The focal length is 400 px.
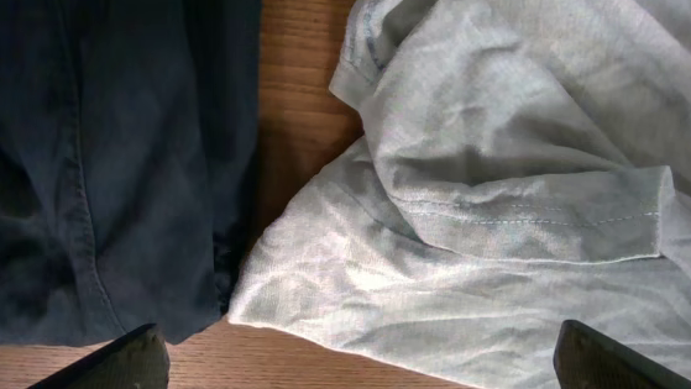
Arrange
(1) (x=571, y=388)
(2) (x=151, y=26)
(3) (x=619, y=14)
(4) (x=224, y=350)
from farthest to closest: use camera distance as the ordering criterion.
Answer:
(4) (x=224, y=350) > (3) (x=619, y=14) > (2) (x=151, y=26) > (1) (x=571, y=388)

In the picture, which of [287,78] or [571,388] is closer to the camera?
[571,388]

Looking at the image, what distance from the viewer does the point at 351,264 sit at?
0.161 m

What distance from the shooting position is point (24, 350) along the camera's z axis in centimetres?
20.9

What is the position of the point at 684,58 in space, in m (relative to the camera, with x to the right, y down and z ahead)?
(0.140, -0.056, 0.158)

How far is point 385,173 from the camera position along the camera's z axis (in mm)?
146

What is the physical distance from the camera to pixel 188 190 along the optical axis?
14.3 centimetres

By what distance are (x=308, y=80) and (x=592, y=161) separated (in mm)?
121

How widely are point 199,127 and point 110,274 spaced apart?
60mm

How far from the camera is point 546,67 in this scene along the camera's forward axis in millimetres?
162

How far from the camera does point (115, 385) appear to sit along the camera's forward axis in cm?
7.8

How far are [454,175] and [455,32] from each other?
0.052 m

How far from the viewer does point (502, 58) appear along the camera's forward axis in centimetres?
15.1

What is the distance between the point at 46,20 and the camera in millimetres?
125

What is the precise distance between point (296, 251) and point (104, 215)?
67 millimetres

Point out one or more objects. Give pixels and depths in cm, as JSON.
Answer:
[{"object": "dark navy garment", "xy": [92, 140], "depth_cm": 13.5}]

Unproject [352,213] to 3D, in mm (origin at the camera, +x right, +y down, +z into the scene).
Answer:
(3, 7, 153)

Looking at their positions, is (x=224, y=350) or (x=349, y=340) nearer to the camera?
(x=349, y=340)
